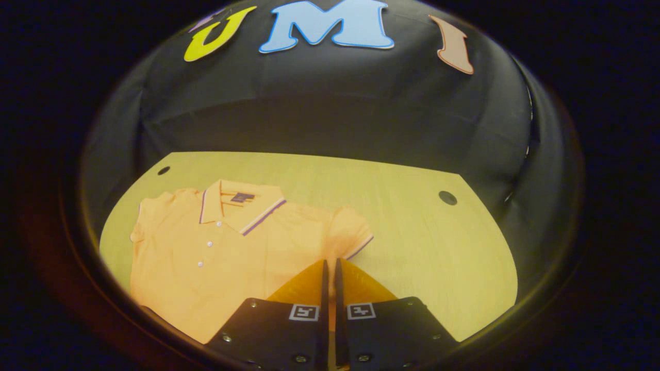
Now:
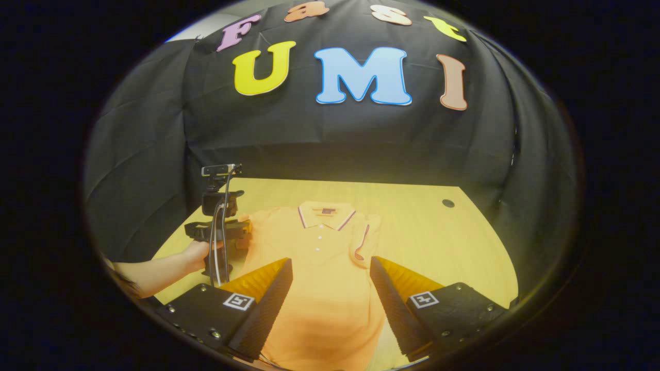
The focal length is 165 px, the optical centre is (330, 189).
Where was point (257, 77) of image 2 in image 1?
[205, 43]
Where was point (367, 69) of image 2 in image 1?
[331, 14]
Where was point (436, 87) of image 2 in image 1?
[431, 40]
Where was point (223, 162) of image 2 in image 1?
[166, 136]
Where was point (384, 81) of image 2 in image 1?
[353, 24]
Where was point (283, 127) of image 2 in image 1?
[218, 86]
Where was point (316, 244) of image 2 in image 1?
[201, 255]
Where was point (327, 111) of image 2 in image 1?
[270, 60]
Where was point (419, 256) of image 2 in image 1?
hidden
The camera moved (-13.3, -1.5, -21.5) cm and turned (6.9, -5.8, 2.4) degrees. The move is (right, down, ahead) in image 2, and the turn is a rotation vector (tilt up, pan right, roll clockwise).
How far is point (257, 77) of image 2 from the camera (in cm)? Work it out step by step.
Same point in image 1: (205, 43)
Lens distortion: too large to triangulate
Depth ~ 48.4 cm
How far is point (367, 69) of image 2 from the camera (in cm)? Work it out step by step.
Same point in image 1: (331, 14)
Lens distortion: too large to triangulate
Depth ~ 43.9 cm
